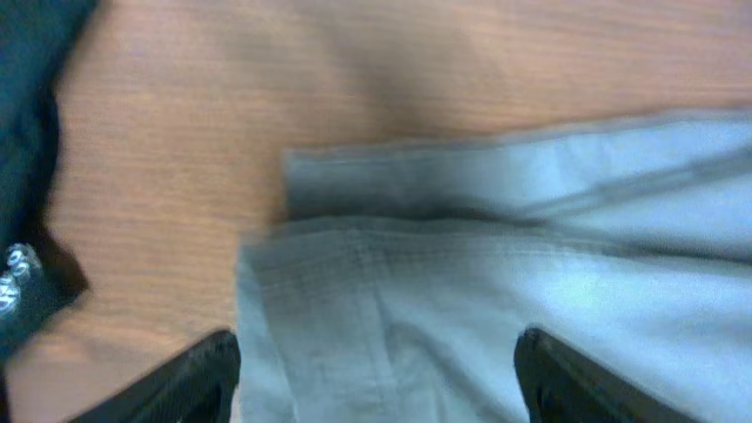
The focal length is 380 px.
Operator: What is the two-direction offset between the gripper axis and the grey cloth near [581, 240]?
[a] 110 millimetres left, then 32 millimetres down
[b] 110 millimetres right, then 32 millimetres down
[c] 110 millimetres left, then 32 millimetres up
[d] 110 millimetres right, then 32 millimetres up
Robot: b
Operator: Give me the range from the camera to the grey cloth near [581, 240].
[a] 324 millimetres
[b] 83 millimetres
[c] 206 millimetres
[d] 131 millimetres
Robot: c
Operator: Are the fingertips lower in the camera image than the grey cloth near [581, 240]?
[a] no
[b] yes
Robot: b
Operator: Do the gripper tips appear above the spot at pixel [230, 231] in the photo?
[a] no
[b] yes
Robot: a
